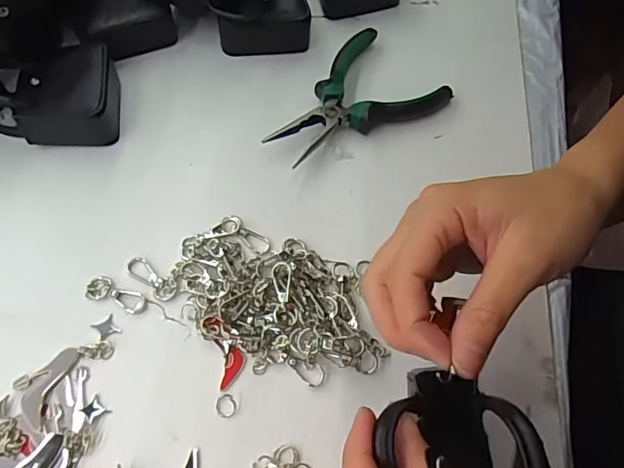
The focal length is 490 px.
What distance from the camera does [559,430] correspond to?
0.952 ft

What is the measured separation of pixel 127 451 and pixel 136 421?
1.6 cm

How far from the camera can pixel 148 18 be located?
0.396 m

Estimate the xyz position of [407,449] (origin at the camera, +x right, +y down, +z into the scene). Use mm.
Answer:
(39, 88, 199)

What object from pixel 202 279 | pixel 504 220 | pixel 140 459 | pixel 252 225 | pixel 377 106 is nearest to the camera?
pixel 504 220

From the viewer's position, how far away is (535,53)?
1.459 ft

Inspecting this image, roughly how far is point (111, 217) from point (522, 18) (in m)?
0.414

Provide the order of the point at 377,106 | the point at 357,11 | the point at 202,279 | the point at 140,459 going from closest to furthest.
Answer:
the point at 140,459
the point at 202,279
the point at 377,106
the point at 357,11

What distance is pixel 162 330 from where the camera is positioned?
0.305 metres

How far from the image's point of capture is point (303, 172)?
1.217 feet

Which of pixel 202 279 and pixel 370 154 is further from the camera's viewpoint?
pixel 370 154

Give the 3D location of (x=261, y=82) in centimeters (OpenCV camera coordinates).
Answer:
(-4.4, -13.1, 42.0)

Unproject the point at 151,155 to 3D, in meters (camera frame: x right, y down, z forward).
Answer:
(-0.123, -0.060, 0.374)

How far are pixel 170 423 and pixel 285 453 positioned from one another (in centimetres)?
6.8

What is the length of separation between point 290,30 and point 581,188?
275 millimetres

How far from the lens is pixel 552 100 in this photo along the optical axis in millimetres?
407

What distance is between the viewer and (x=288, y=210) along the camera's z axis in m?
0.352

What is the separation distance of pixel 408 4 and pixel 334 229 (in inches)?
10.41

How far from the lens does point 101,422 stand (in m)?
0.276

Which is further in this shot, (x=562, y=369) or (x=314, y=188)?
(x=314, y=188)

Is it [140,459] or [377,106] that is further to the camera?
[377,106]

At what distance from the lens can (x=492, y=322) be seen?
0.203 metres

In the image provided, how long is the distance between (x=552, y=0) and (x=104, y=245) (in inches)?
18.75
